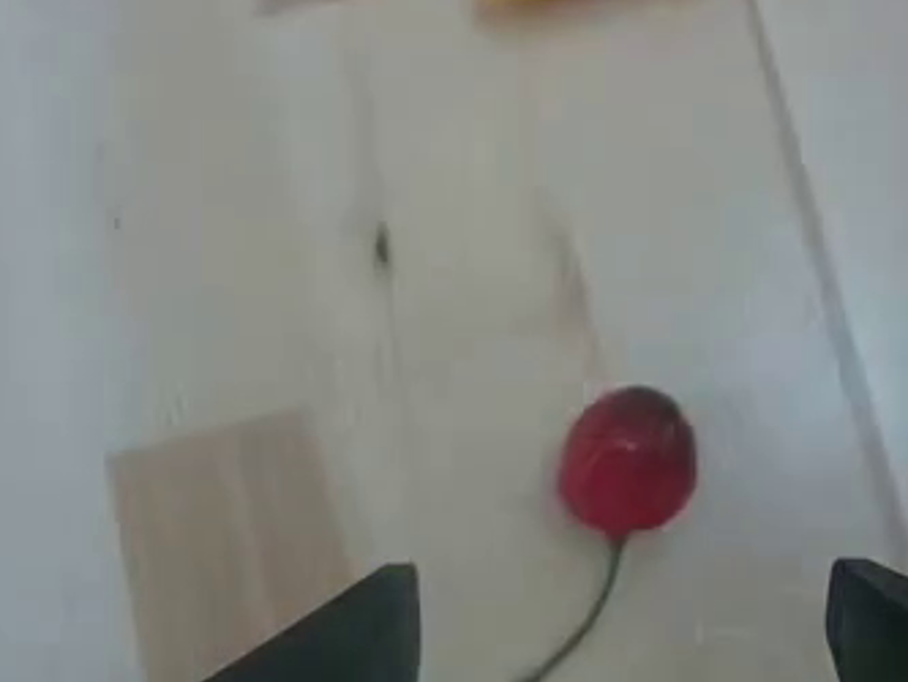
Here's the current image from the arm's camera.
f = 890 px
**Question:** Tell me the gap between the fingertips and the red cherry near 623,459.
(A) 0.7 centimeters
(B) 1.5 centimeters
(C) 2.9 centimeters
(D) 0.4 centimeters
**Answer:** C

